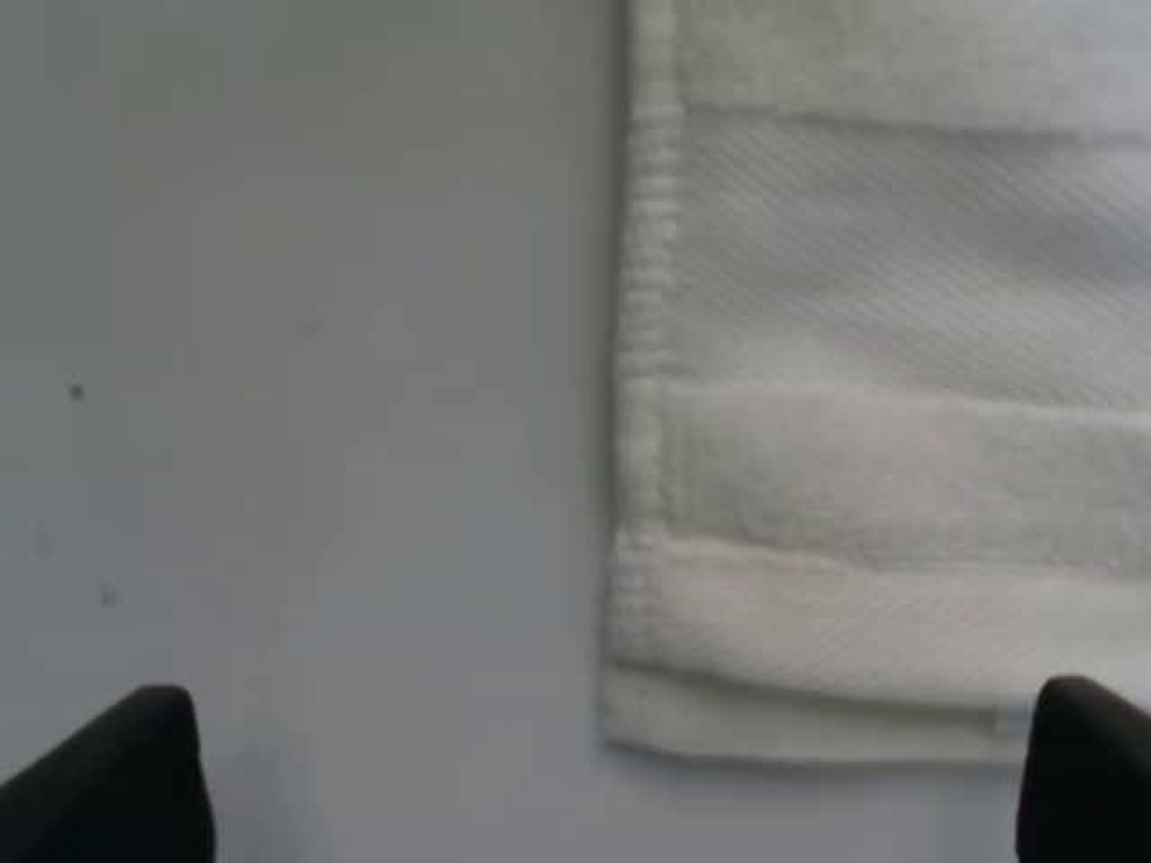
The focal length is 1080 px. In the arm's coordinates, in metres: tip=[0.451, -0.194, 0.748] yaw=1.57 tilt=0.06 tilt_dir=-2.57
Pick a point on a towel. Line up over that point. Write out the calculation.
Towel: pixel (885, 349)
Where the gripper would land: (613, 653)
Offset right in the picture: about 0.031 m
Offset up in the picture: about 0.037 m
Picture right, in the arm's axes = (cos(yaw), sin(yaw)) = (cos(1.57), sin(1.57)) = (0.001, 1.000)
Picture up, in the arm's axes = (-sin(yaw), cos(yaw)) = (-1.000, 0.001)
Move = offset right * picture right + offset up * picture up = 0.031 * (0.001, 1.000) + 0.037 * (-1.000, 0.001) = (-0.037, 0.031) m
Goal = tip + move = (0.451, -0.194) + (-0.037, 0.031) = (0.414, -0.163) m
Distance to move = sqrt((-0.037)^2 + 0.031^2) = 0.048 m
Lined up already (within 0.02 m)? 0.048 >= 0.02, so no
